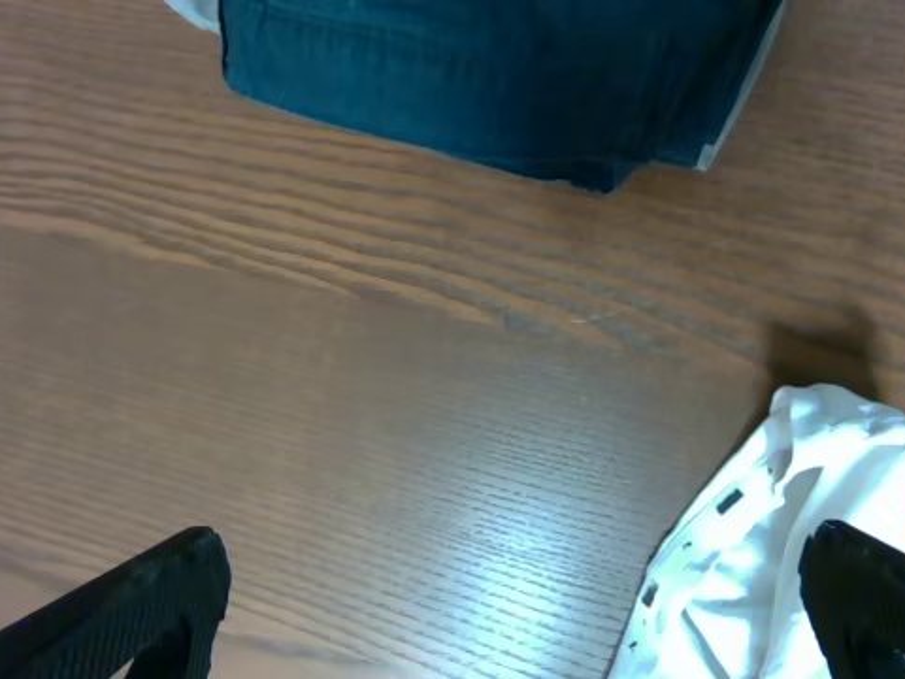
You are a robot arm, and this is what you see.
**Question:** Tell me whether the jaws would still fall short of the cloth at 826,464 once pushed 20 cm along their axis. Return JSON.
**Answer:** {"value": false}

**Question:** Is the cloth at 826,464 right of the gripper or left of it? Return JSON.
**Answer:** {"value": "right"}

